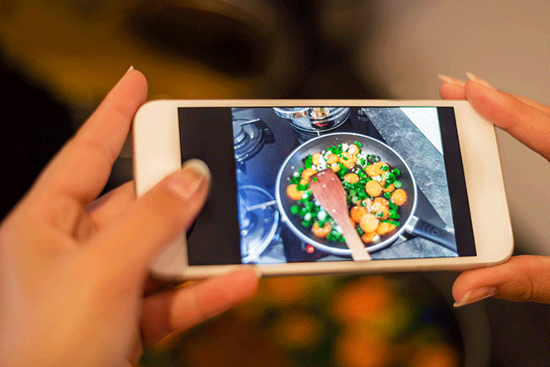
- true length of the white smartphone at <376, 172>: 14 cm.
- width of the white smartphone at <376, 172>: 6 cm.
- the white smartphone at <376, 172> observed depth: 18 cm.
